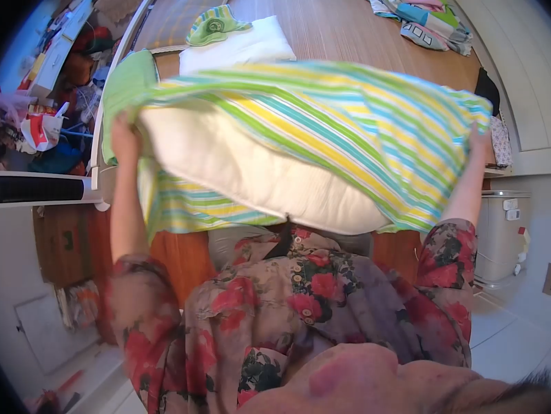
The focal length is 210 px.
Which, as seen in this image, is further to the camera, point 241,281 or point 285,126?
point 285,126

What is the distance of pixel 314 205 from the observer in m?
0.408

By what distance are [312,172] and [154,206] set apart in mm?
433

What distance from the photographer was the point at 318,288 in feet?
0.966

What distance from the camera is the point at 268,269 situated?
1.070ft

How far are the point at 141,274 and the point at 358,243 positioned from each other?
0.484 meters

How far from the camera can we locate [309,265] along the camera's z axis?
33.1 cm

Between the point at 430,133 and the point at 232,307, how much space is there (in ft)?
1.679

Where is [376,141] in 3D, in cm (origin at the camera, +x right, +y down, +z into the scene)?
(18.6, -12.5, 35.1)

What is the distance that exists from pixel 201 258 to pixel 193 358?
1.010 metres

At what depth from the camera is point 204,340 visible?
0.195 metres

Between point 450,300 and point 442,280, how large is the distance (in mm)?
34

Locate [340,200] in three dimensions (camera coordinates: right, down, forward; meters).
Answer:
(0.135, -0.014, 0.428)

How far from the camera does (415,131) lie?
1.221 ft

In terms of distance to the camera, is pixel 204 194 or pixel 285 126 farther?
pixel 204 194

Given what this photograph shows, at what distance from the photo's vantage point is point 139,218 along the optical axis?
13.54 inches

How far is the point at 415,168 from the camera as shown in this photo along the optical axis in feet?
1.323

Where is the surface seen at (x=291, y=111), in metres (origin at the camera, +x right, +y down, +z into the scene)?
(0.025, -0.157, 0.325)

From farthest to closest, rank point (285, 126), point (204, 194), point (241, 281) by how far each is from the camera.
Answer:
1. point (204, 194)
2. point (285, 126)
3. point (241, 281)

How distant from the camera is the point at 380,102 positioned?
1.186ft

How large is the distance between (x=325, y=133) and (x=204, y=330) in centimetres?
33.8

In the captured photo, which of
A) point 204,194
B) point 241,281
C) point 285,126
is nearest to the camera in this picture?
point 241,281
